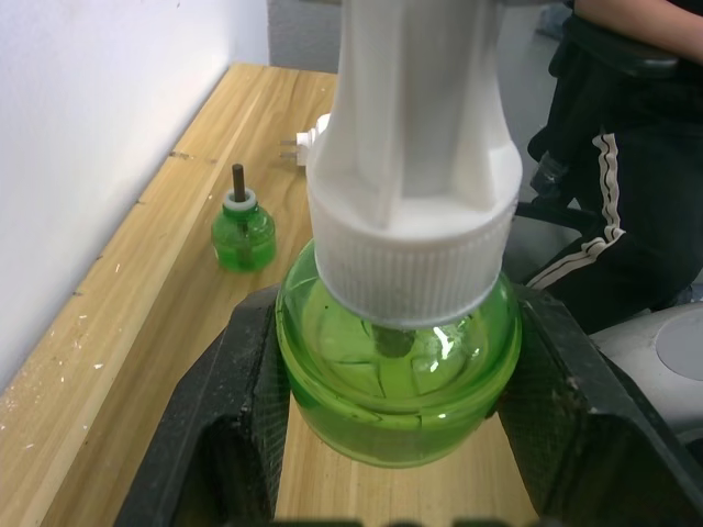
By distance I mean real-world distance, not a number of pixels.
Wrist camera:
<question>Find the distance between the point at [427, 433] and the point at [135, 314].</question>
<answer>I get 0.257 m.</answer>
<question>Which of the point at [232, 294] and the point at [488, 383] is at the greater distance from the camera?</question>
<answer>It would be the point at [232, 294].</answer>
<question>Of the point at [424, 433] and the point at [238, 45], which sits deeper in the scene?</question>
<answer>The point at [238, 45], I'd say.</answer>
<question>Out of the point at [427, 433] and the point at [618, 163], which one is the farther away?</question>
<answer>That's the point at [618, 163].</answer>
<question>How far off is the point at [238, 45] from the point at [424, 433]?</question>
<answer>Roughly 0.627 m.</answer>
